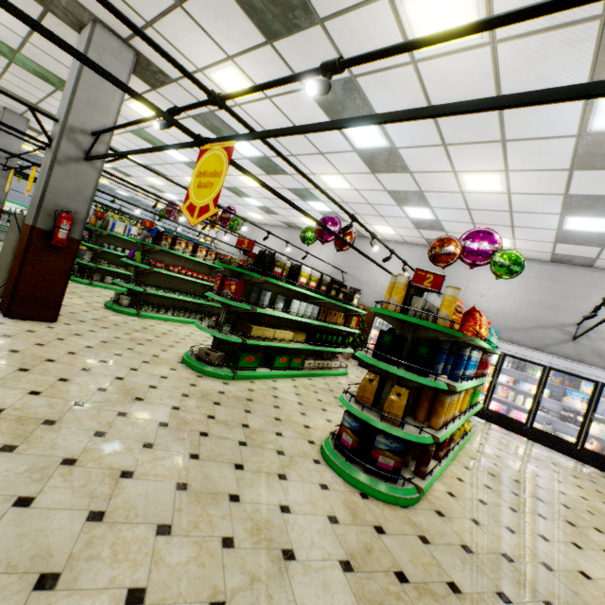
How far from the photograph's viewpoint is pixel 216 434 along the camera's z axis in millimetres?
3424

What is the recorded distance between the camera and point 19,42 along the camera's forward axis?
6172 mm

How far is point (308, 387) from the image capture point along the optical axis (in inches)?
253

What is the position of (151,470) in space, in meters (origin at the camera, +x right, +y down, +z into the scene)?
(-1.27, 1.41, 2.55)

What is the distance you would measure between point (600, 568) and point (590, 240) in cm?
665

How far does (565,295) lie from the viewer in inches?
343

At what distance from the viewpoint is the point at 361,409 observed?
3428 millimetres

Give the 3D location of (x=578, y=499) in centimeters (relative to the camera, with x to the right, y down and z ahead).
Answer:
(444, 318, 488)

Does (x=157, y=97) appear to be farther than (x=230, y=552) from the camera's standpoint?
Yes

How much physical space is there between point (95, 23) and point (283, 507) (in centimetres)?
738

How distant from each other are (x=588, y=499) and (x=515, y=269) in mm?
4006

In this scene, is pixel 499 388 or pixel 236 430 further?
pixel 499 388

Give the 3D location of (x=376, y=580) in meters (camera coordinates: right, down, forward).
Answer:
(0.53, 1.99, 2.16)

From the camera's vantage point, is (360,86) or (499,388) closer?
(360,86)

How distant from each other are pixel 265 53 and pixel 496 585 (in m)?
6.61

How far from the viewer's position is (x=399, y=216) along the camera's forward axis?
915 centimetres

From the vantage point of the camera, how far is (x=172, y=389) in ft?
13.8

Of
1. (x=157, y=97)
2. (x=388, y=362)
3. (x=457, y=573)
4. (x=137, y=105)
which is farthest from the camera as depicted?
(x=137, y=105)

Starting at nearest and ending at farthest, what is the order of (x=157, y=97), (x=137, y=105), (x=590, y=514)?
(x=590, y=514) < (x=157, y=97) < (x=137, y=105)

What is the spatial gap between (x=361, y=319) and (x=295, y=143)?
7020 millimetres

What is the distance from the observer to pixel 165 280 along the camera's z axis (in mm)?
8773

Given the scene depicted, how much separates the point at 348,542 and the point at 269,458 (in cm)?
113

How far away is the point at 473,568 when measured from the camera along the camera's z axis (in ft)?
8.48
